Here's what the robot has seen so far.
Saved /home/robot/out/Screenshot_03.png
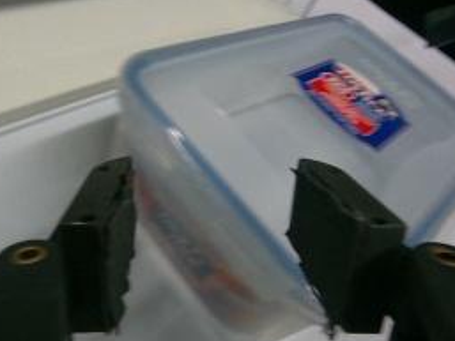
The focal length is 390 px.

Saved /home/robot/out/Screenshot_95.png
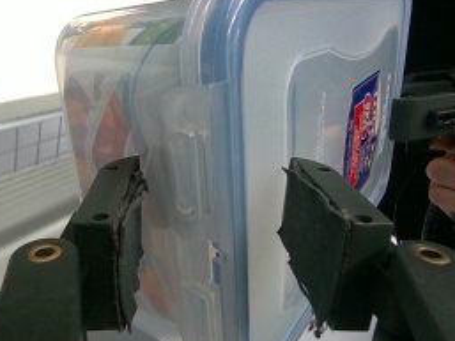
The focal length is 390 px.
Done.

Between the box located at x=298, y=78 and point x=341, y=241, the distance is 74 millimeters.
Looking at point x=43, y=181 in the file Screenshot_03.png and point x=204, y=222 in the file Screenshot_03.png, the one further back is point x=43, y=181 in the file Screenshot_03.png.
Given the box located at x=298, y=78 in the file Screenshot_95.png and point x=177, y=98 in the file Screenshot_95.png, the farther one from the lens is the box located at x=298, y=78 in the file Screenshot_95.png.
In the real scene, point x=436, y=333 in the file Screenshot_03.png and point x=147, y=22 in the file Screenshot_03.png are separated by 259 millimeters, point to point.
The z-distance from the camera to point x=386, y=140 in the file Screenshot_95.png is 262 millimeters.
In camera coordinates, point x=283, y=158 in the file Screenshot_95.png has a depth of 135 millimeters.
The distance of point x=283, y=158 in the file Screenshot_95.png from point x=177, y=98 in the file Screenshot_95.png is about 52 millimeters.
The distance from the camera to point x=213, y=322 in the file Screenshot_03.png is 168 millimeters.
